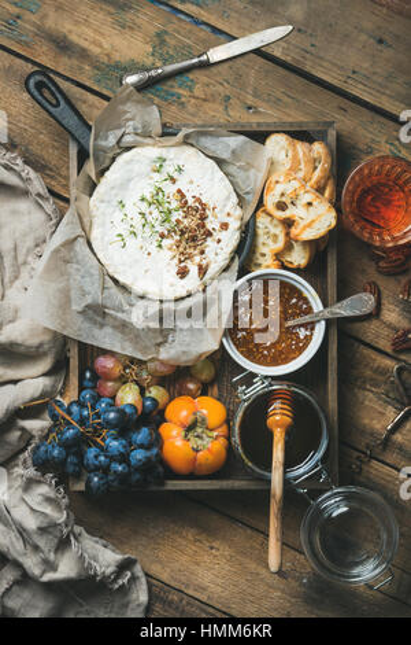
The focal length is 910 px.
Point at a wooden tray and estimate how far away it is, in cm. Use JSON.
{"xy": [229, 368], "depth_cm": 91.6}
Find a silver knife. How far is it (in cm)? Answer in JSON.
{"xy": [208, 56], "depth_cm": 93.3}
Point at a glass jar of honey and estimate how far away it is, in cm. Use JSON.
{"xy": [330, 515], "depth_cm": 89.0}
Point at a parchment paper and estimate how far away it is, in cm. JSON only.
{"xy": [88, 282], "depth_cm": 88.5}
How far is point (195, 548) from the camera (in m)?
0.941
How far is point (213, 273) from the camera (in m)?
0.892
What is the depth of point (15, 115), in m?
0.941
